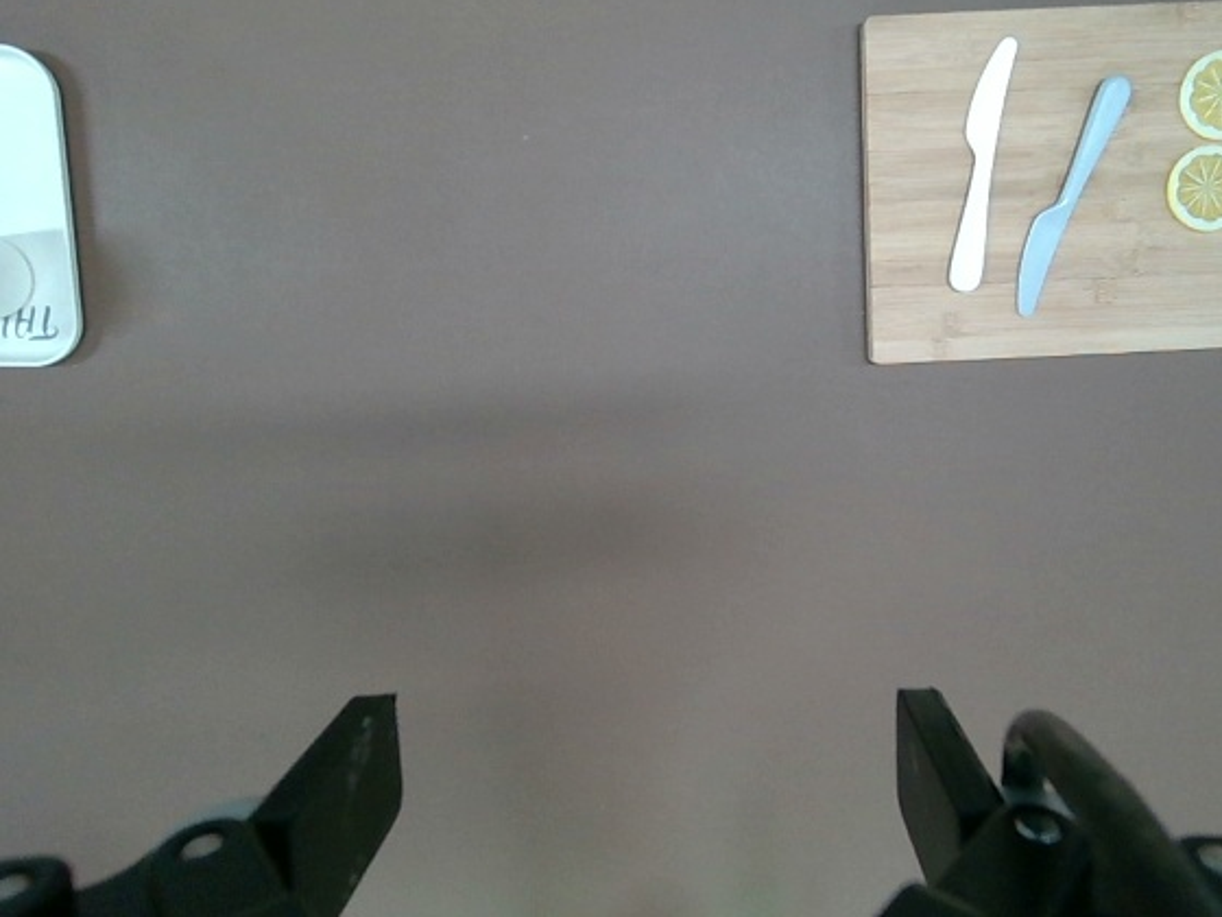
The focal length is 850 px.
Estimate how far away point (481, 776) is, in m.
0.660
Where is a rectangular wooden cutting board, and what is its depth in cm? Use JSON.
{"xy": [1137, 282], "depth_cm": 60.2}
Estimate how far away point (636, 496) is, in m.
0.631
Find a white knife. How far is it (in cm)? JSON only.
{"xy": [987, 108], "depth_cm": 58.2}
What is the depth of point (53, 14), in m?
0.579
